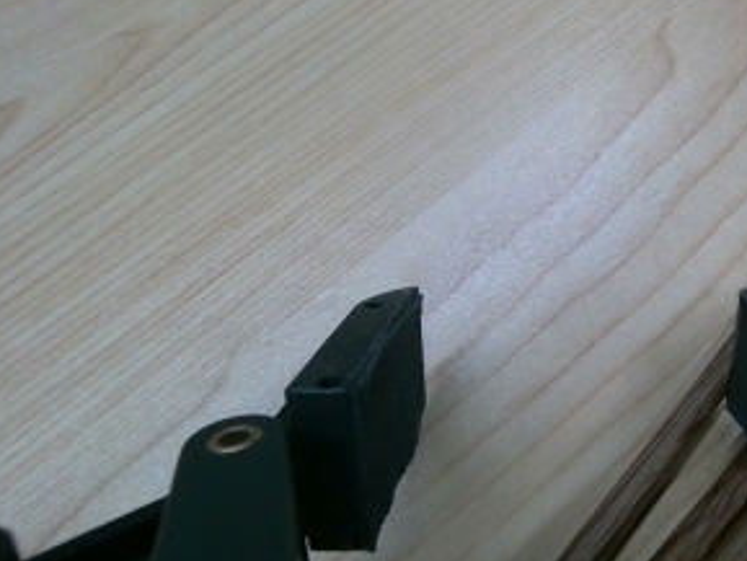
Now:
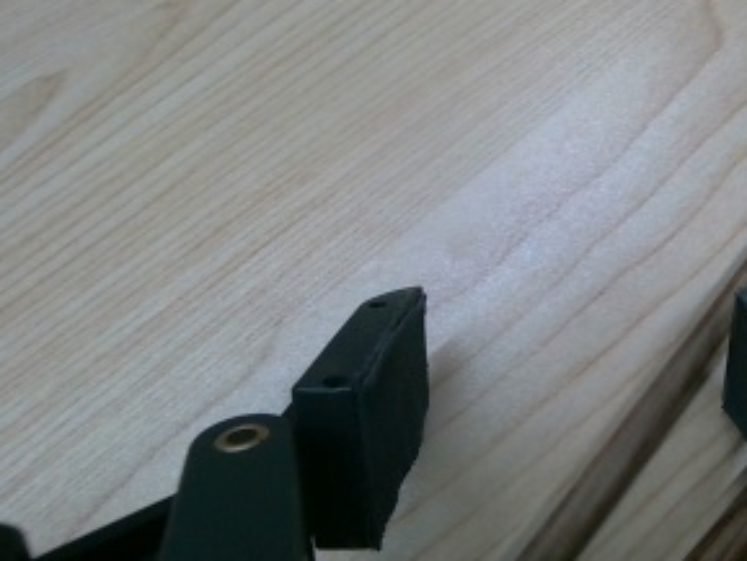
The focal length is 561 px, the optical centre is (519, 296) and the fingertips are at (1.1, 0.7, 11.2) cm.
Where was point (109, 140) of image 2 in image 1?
[66, 169]
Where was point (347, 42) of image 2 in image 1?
[308, 71]
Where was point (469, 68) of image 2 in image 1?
[427, 96]
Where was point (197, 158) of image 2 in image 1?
[155, 187]
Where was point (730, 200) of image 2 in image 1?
[679, 228]
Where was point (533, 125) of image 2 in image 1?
[488, 154]
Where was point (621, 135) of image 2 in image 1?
[575, 164]
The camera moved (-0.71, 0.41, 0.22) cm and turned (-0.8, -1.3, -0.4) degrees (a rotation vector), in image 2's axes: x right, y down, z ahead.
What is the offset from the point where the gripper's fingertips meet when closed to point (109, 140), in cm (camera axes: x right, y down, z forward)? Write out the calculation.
Same point in image 1: (66, 169)
Lens distortion: small
Without the rotation = (66, 169) rotated by (0.8, 1.3, 0.4) degrees = (86, 160)
Shift in x = 86 - 109 = -23 px
Pixels from centre = 86 - 519 = -433 px
Depth = (focal length · move right - pixels from centre · move ahead) / shift = (561 · (-0.71) - (-433) · 0.22) / (-23) = (-398.31 - (-95.26)) / (-23) = -303.05 / (-23) = 13.2 cm
Right of the camera ≈ -9.8 cm
Down from the camera ≈ -3.7 cm
Offset = (right, down, depth) - fingertips = (-9.8, -3.7, 13.2) - (1.1, 0.7, 11.2) = (-10.9, -4.4, 2.0) cm
If I closed now, would that point be between the fingertips? no
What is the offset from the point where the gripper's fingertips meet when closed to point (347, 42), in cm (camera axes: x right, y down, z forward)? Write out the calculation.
Same point in image 1: (308, 71)
Lens distortion: small
Without the rotation = (308, 71) rotated by (0.8, 1.3, 0.4) degrees = (323, 62)
Shift in x = 323 - 347 = -24 px
Pixels from centre = 323 - 519 = -196 px
Depth = (focal length · move right - pixels from centre · move ahead) / shift = (561 · (-0.71) - (-196) · 0.22) / (-24) = (-398.31 - (-43.12)) / (-24) = -355.19 / (-24) = 14.8 cm
Right of the camera = (x - centre x) · depth / focal length = (347 - 519) · 14.8 / 561 = -4.5 cm
Down from the camera = (y - centre y) · depth / focal length = (42 - 296) · 14.8 / 561 = -6.7 cm
Offset = (right, down, depth) - fingertips = (-4.5, -6.7, 14.8) - (1.1, 0.7, 11.2) = (-5.6, -7.4, 3.6) cm
If I closed now, would that point be between the fingertips? no
